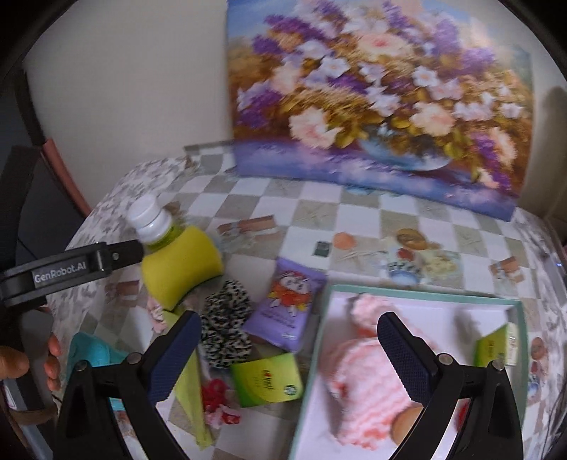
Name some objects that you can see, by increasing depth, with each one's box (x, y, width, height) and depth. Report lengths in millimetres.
1. pink fluffy cloth: [326, 294, 102, 156], 147 mm
2. green yellow box: [231, 353, 72, 54], 177 mm
3. yellow-green cloth: [163, 311, 50, 139], 179 mm
4. white tray: [289, 285, 238, 175], 203 mm
5. leopard print scrunchie: [202, 280, 50, 88], 204 mm
6. yellow sponge: [141, 226, 82, 84], 221 mm
7. purple snack packet: [242, 258, 85, 95], 223 mm
8. white capped bottle: [126, 194, 56, 58], 250 mm

